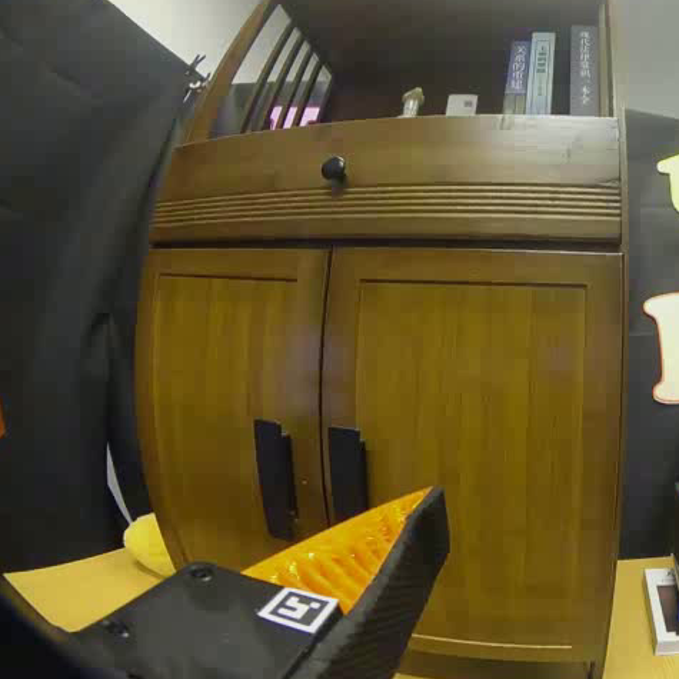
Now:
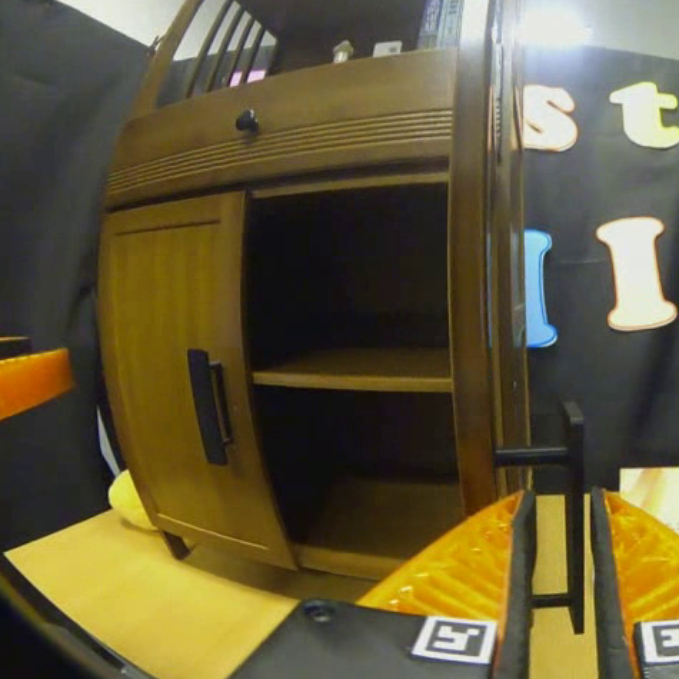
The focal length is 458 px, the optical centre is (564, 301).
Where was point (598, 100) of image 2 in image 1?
[645, 170]
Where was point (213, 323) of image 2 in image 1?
[281, 388]
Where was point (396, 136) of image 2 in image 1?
[512, 209]
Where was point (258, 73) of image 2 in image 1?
[313, 110]
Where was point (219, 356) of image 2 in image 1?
[289, 427]
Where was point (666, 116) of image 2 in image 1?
out of view
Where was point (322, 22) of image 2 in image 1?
[385, 62]
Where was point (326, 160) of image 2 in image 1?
[431, 226]
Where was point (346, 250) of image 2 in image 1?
hidden
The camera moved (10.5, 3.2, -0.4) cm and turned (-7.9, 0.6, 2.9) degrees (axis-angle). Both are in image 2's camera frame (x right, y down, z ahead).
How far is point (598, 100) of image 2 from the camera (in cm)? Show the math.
Same point in image 1: (645, 170)
Lens distortion: too large to triangulate
Depth by eye ~ 122.5 cm
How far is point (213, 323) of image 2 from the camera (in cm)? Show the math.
Same point in image 1: (281, 388)
Lens distortion: too large to triangulate
Depth by eye ~ 39.0 cm
